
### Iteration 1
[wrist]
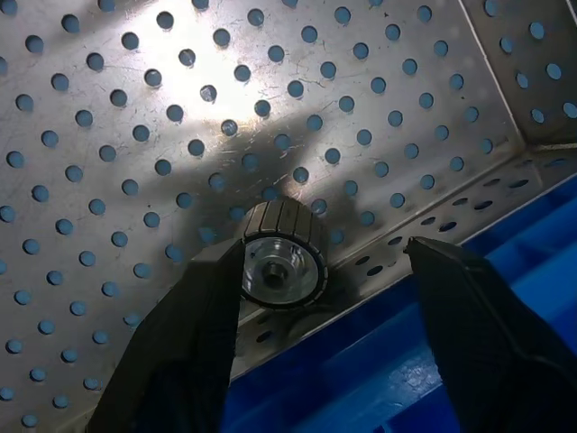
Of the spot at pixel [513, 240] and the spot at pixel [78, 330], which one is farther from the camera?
the spot at pixel [78, 330]


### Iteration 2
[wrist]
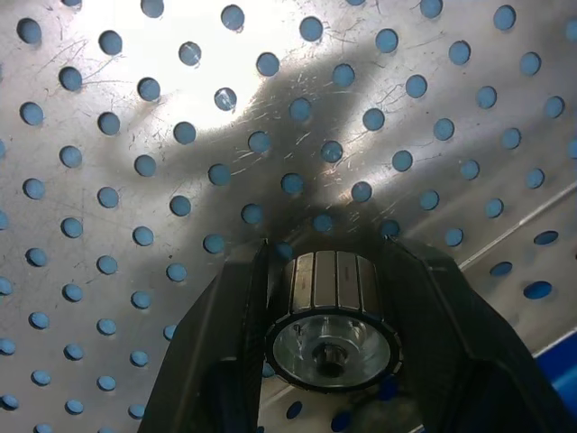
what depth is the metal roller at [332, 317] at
8.8 cm

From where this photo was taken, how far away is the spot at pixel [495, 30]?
9.2 cm

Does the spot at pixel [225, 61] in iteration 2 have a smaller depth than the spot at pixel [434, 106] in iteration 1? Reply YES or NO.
YES

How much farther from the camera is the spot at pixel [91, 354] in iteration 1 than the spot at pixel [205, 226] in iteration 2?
4.2 cm

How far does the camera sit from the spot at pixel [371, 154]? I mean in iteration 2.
9.9 cm

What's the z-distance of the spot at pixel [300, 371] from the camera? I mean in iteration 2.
9.7 cm

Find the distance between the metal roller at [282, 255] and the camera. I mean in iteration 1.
12.4 cm

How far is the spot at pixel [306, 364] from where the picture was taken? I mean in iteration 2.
9.6 cm

